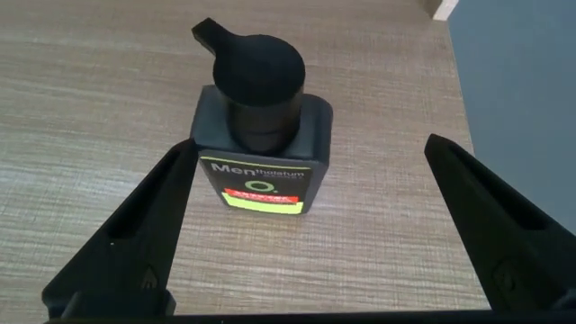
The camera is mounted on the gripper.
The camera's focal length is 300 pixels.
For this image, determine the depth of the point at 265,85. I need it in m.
0.091 metres.
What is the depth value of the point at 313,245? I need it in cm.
20.0 centimetres.
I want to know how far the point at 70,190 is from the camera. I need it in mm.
201 millimetres.
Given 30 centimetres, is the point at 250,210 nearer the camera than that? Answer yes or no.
Yes.
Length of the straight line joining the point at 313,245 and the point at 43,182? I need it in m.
0.192 metres.
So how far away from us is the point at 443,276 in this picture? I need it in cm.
19.6 centimetres.
